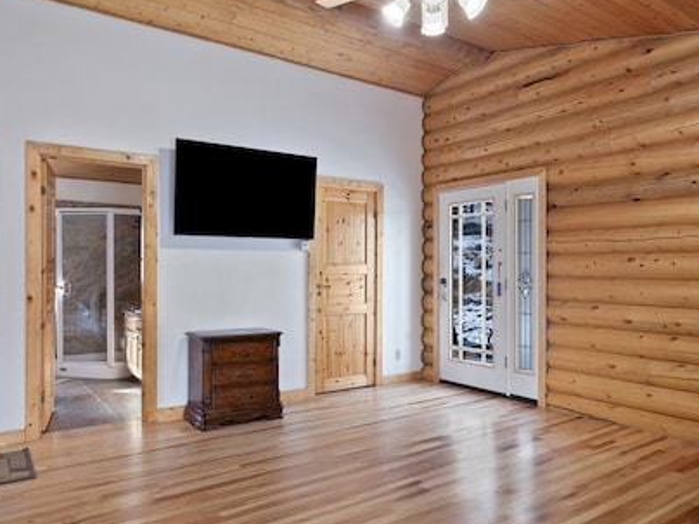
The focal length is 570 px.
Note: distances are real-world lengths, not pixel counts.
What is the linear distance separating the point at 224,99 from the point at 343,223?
1708mm

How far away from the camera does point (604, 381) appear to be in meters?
4.71

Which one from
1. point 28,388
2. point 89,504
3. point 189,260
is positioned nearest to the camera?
point 89,504

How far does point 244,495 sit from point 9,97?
3211 millimetres

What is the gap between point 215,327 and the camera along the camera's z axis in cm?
495

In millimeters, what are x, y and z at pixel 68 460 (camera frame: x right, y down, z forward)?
(-1837, 1300, 3658)

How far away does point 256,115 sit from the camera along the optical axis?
5182mm

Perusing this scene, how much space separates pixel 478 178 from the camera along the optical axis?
18.9 ft

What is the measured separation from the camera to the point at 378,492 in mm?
3202

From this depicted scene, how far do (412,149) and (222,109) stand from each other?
7.54ft

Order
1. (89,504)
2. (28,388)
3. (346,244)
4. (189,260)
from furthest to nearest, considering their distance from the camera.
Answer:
1. (346,244)
2. (189,260)
3. (28,388)
4. (89,504)

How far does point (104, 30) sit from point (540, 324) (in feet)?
14.4

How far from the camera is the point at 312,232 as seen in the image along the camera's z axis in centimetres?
538

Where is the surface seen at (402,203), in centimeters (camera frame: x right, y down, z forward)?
(58, -65, 630)

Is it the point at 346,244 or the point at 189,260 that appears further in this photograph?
the point at 346,244

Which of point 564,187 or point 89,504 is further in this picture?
point 564,187

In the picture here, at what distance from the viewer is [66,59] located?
4.23 metres

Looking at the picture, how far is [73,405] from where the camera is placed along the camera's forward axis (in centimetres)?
510

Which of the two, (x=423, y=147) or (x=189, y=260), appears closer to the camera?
(x=189, y=260)

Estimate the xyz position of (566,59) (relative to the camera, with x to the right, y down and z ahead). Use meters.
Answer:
(1.88, -1.75, 4.99)

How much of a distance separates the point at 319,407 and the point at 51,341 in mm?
2305

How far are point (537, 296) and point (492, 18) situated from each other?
241 cm

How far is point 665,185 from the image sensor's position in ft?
14.2
